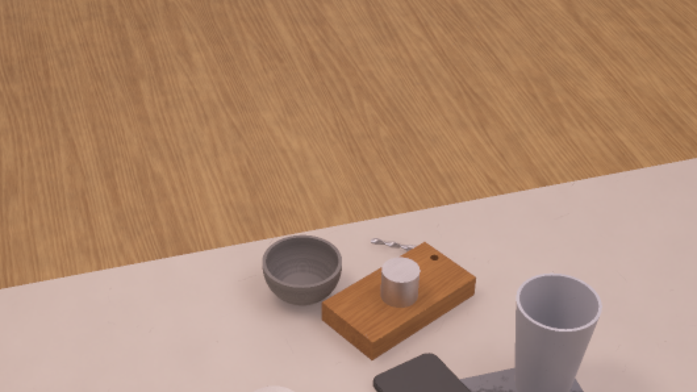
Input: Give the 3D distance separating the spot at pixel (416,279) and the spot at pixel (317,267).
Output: 13.6 centimetres.
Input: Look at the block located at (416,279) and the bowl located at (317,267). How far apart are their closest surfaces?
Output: 0.8 centimetres.
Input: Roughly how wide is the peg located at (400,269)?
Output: 4.0 centimetres.
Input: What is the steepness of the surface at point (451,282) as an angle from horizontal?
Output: 1°.
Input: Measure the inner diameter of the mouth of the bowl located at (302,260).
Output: 7.8 centimetres.
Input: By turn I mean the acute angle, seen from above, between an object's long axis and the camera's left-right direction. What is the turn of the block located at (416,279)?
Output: 42°.
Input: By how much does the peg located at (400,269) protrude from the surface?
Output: 3.6 centimetres.
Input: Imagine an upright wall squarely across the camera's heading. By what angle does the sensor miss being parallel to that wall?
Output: 38°.
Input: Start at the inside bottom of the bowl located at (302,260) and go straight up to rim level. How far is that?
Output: 3.9 centimetres.
